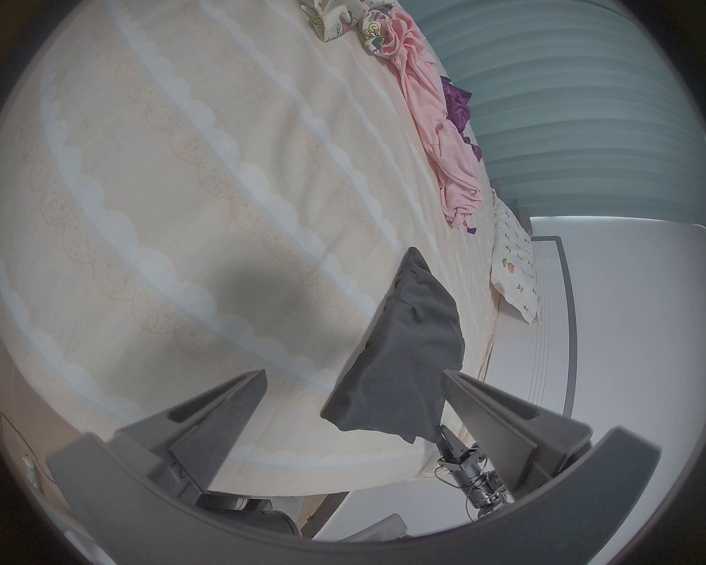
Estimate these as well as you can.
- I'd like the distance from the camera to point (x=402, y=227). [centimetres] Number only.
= 21.6
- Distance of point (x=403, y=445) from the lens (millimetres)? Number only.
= 255
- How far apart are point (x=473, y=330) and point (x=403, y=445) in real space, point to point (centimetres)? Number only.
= 41.8
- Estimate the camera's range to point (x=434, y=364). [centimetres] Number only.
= 22.2
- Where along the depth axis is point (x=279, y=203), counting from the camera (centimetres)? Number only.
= 11.7
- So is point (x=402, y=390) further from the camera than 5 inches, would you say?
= yes
